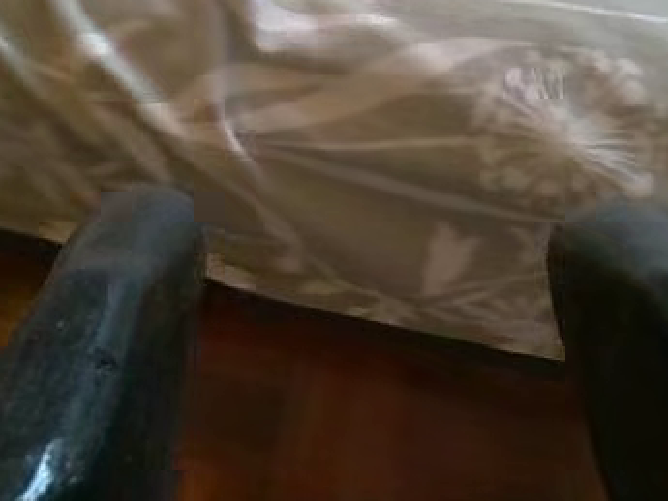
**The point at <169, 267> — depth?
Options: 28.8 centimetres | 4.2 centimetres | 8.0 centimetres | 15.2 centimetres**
8.0 centimetres

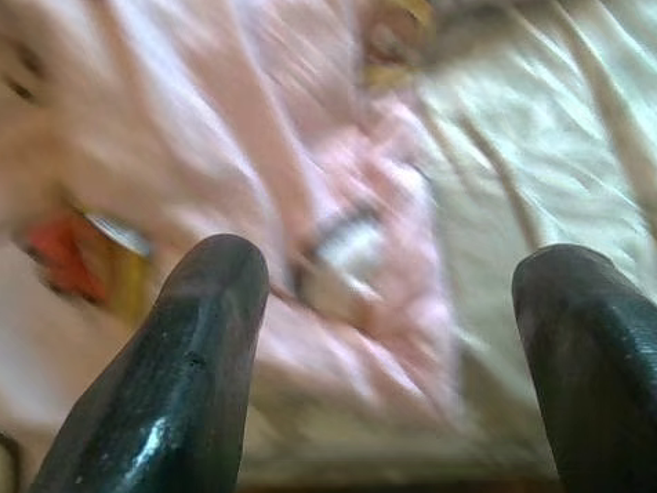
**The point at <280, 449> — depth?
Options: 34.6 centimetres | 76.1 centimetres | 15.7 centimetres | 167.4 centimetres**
34.6 centimetres

